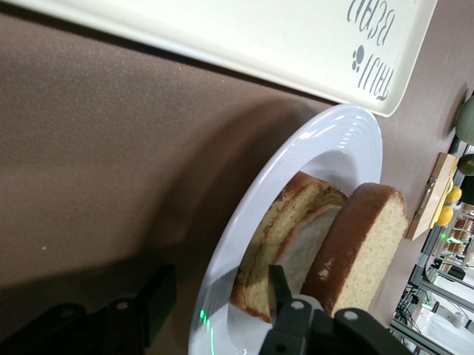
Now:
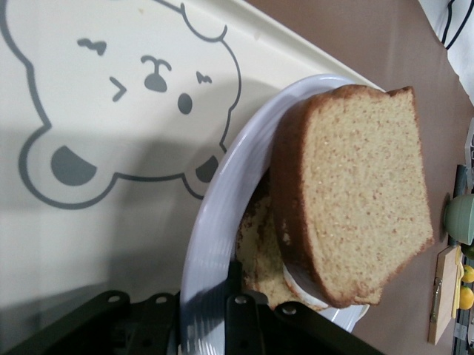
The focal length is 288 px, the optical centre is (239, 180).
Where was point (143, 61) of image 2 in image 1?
out of view
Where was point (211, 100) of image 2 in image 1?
out of view
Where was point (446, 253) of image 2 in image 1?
[447, 154]
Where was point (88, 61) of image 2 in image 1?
out of view
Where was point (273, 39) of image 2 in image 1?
out of view
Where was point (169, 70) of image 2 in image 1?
out of view
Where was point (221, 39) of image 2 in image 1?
out of view
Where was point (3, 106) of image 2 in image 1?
out of view
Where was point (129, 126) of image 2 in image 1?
out of view
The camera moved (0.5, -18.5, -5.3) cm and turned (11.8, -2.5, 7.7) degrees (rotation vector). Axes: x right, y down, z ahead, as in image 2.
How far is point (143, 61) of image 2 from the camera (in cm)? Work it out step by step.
Match in image 1: out of view, so can't triangulate
Depth ≈ 13.2 cm
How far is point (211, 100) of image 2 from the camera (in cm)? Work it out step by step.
Match in image 1: out of view, so can't triangulate
Depth ≈ 16.3 cm
